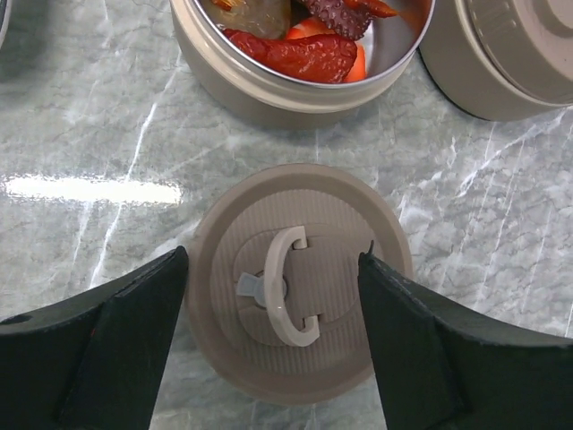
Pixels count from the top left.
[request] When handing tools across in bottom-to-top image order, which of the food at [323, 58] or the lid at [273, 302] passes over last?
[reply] The food.
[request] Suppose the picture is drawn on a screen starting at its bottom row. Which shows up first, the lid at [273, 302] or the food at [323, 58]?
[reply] The lid.
